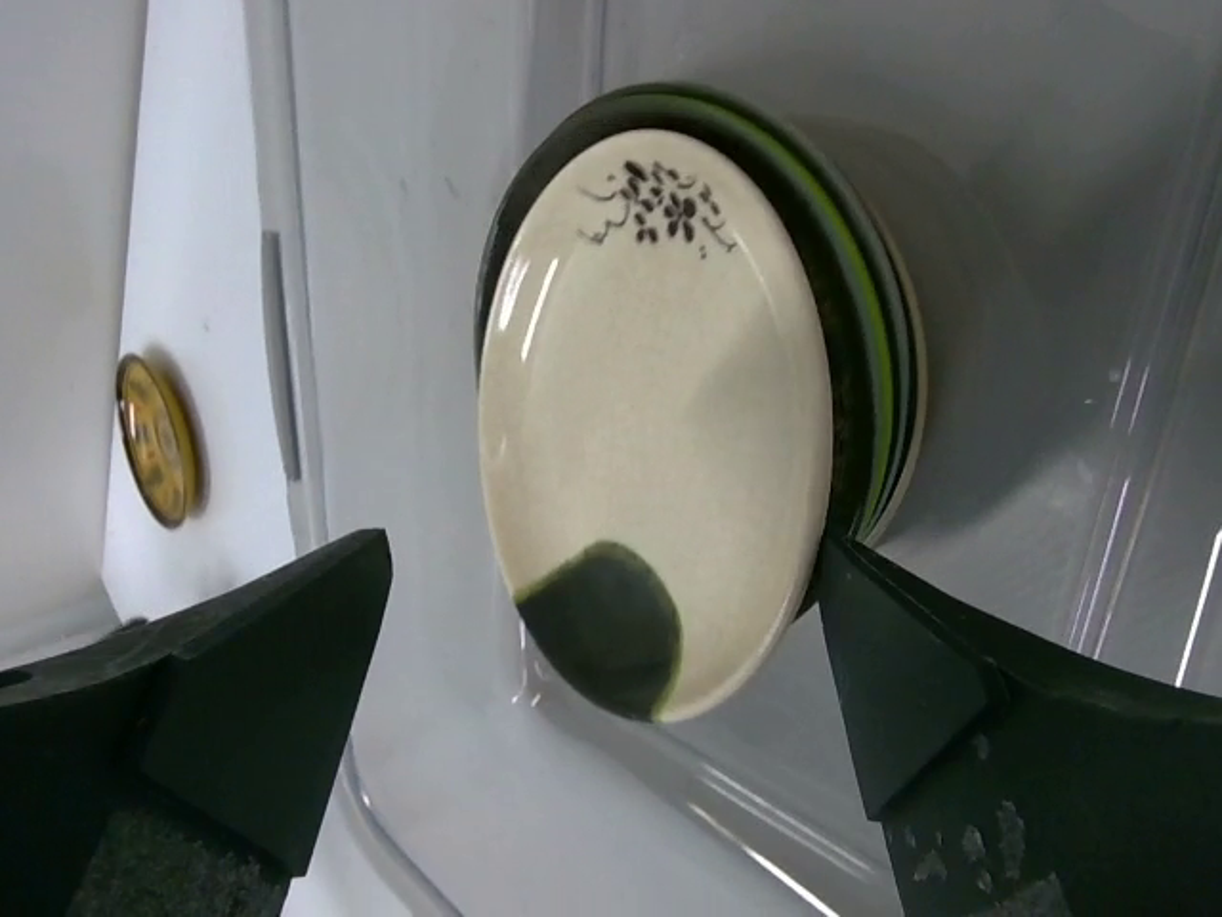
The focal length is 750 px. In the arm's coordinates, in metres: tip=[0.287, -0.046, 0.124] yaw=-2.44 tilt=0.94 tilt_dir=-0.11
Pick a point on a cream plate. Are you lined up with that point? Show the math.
Cream plate: at (655, 386)
Going straight down, the gripper lands at: (678, 519)
Error right in the picture ~ -0.008 m
Error up in the picture ~ 0.029 m
Picture right, in the arm's axes = (cos(yaw), sin(yaw)) = (cos(-2.44), sin(-2.44)) = (-0.764, -0.645)
Picture up, in the arm's axes = (-sin(yaw), cos(yaw)) = (0.645, -0.764)
Move = error right * picture right + error up * picture up = -0.008 * (-0.764, -0.645) + 0.029 * (0.645, -0.764) = (0.025, -0.017) m
New position = tip + move = (0.287, -0.046) + (0.025, -0.017) = (0.312, -0.063) m
Distance to move = sqrt(0.025**2 + (-0.017)**2) = 0.030 m
Lined up (within 0.02 m)? 0.030 >= 0.02, so no
